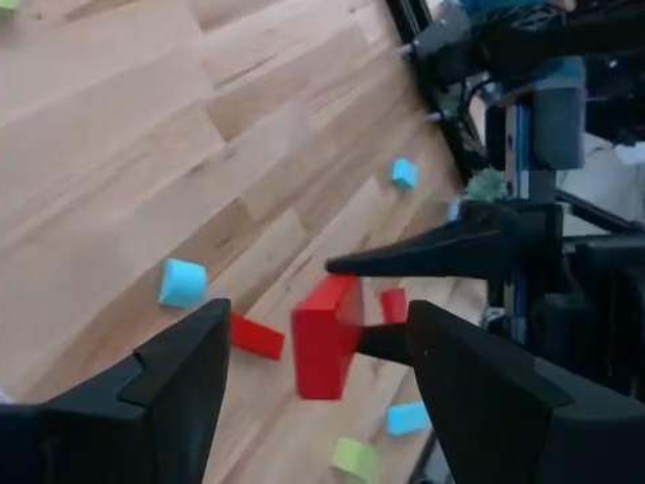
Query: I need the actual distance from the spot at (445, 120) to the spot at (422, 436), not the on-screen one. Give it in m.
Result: ~0.448 meters
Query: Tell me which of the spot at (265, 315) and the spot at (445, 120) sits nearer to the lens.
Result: the spot at (265, 315)
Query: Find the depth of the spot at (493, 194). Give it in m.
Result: ~0.582 meters
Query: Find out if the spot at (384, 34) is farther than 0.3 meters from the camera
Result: yes
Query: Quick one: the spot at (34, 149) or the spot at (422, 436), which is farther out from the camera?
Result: the spot at (422, 436)
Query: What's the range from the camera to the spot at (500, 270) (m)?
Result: ~0.212 meters
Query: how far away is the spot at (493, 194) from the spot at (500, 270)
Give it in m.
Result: ~0.401 meters
